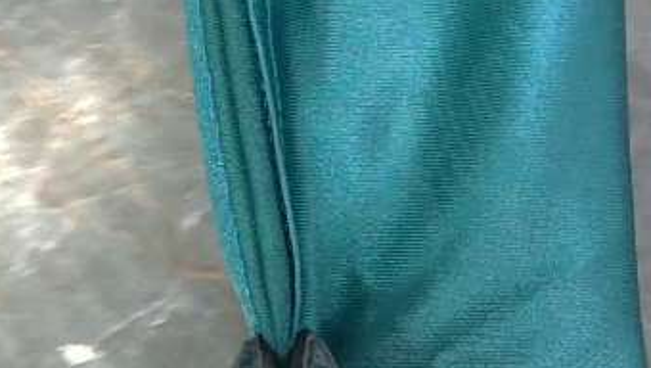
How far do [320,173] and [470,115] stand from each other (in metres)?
0.030

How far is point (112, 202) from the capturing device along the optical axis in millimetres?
153

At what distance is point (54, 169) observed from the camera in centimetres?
15.1

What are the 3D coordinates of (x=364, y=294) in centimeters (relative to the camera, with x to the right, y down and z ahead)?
(0.7, 2.1, 15.6)

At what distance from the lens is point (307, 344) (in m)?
0.137

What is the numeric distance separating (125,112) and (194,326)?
0.137ft

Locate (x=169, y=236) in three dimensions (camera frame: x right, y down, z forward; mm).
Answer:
(-29, 10, 154)

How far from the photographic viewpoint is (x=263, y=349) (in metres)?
0.135

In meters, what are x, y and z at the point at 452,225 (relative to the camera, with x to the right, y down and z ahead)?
(0.024, 0.008, 0.156)

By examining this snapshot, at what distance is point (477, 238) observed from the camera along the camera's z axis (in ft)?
0.513

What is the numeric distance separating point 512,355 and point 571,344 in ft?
0.038

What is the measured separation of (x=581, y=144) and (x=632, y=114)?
0.050ft

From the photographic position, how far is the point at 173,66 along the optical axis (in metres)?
0.155

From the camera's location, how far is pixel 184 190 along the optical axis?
154 mm

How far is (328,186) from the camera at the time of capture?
15.4 cm

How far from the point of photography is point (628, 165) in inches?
6.45

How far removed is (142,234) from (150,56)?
0.033 metres

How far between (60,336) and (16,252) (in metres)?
0.018
